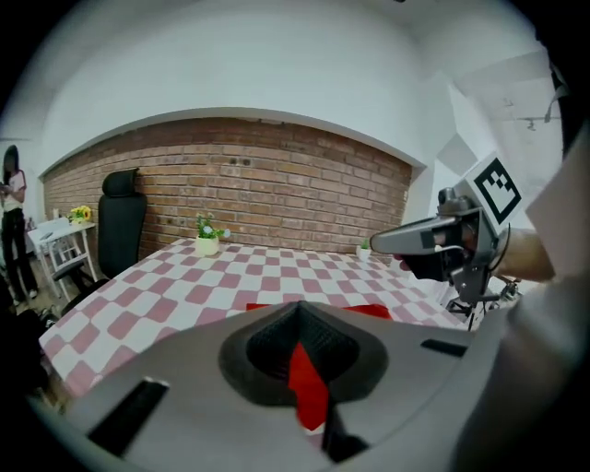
- How far is the small potted plant at (x=207, y=241) from me, looking through this camera? Give it in metres. Use a full sentence.
- By my estimate, the small potted plant at (x=207, y=241) is 0.55 m from the camera.
- Based on this photo, what's the distance between the small potted plant at (x=207, y=241) and pixel (x=190, y=307)? Give it in metres. Use a full sentence.
- distance from the small potted plant at (x=207, y=241) to pixel (x=190, y=307) is roughly 0.32 m
- Quick one: depth of pixel (x=289, y=202)? Give it in metres. Tell me briefly.
- Pixel (x=289, y=202) is at a depth of 0.73 m.
- Estimate the distance that separates pixel (x=399, y=239) and pixel (x=385, y=214). Give it in metres. Tell me briefly.
- Going straight from pixel (x=399, y=239) to pixel (x=385, y=214) covers 0.85 m.
- Does the camera see pixel (x=227, y=124) from a shorter distance than pixel (x=399, y=239)? Return a boolean.
- false
